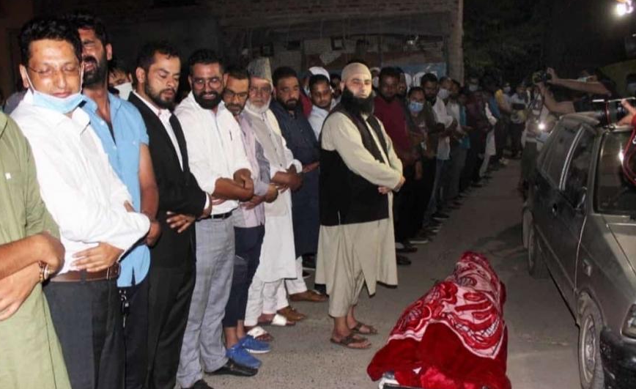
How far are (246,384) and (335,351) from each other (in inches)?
36.8

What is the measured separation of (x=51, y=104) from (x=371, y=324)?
14.2ft

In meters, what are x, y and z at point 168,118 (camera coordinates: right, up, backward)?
(-0.92, 0.47, -4.27)

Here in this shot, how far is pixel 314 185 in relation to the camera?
7399 mm

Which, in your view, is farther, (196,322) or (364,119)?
(364,119)

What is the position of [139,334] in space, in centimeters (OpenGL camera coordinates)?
(-93, -73, -363)

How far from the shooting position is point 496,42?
3361 cm

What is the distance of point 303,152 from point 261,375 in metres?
2.53

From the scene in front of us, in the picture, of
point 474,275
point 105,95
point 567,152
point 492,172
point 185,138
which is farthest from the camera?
point 492,172

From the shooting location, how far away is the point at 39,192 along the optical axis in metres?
2.57

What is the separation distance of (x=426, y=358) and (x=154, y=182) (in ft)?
6.55

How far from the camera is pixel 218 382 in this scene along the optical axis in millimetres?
5232

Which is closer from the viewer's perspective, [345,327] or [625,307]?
[625,307]

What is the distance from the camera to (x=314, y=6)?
18222 mm

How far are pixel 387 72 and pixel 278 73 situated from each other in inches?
58.4

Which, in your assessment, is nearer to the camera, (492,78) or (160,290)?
(160,290)

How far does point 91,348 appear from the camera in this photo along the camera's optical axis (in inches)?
115

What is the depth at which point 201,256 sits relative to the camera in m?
4.62

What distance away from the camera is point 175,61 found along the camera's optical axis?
427 cm

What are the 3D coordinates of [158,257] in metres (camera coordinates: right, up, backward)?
(-0.91, -0.36, -3.98)

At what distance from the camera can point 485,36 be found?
33795 mm

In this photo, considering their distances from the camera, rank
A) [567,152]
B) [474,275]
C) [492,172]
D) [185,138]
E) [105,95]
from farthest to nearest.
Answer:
1. [492,172]
2. [567,152]
3. [474,275]
4. [185,138]
5. [105,95]

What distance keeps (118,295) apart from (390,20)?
15108mm
